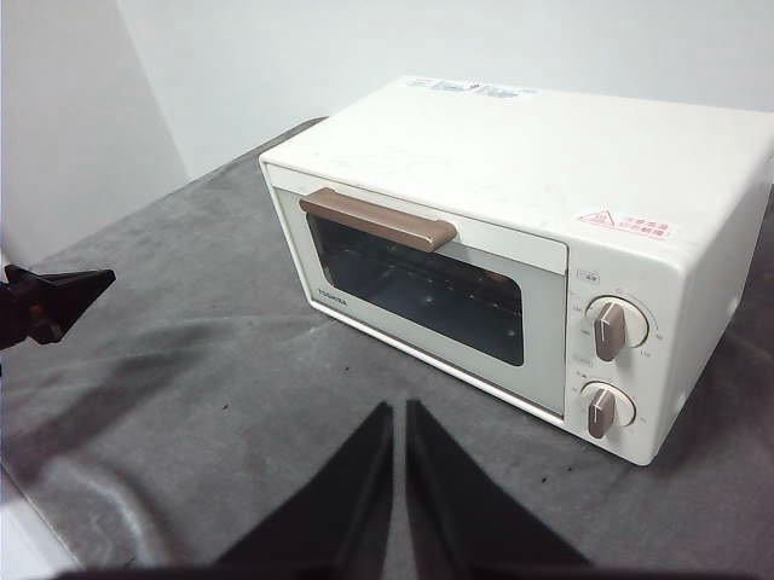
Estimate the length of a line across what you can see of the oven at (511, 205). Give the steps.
Physical size ≈ 26.6 cm
Endpoints: (434, 364), (566, 93)
Size in the image = √((566 - 434)² + (364 - 93)²) = 301 px
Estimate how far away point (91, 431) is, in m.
0.523
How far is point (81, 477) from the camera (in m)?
0.481
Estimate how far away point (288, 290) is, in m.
0.659
